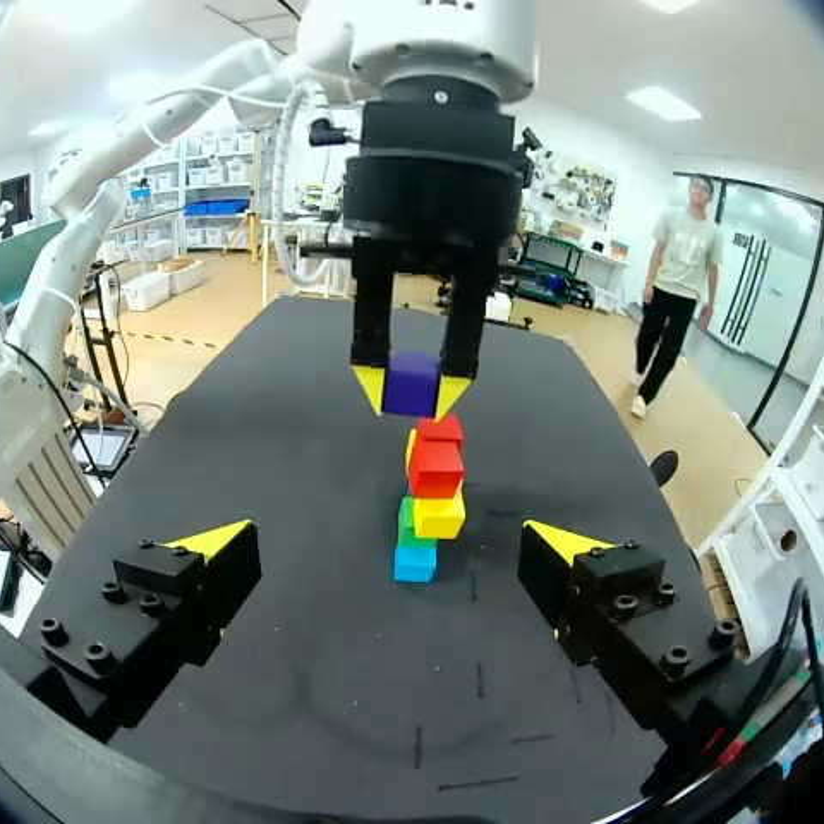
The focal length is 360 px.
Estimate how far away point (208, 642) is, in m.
0.068
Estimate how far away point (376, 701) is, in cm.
18.8
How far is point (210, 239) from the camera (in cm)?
379.1
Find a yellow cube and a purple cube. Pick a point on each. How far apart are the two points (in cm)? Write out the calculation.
Yellow cube: pixel (438, 519), depth ≈ 24.1 cm
Purple cube: pixel (412, 381), depth ≈ 21.7 cm
Difference in the image plane ≈ 9.5 cm
Depth difference = 24.1 - 21.7 = 2.4 cm
Distance = √(difference in the image plane² + depth difference²) = √(9.5² + 2.4²) = 9.8 cm
